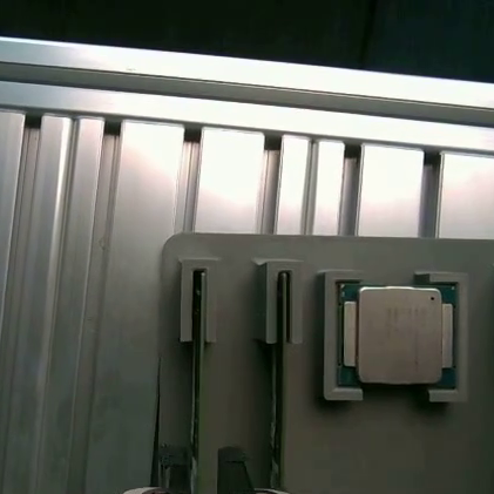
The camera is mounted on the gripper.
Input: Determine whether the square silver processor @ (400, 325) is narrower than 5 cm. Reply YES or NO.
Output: YES
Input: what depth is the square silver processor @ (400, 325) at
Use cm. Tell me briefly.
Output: Relative to the camera, the square silver processor @ (400, 325) sits at a depth of 20.3 cm.
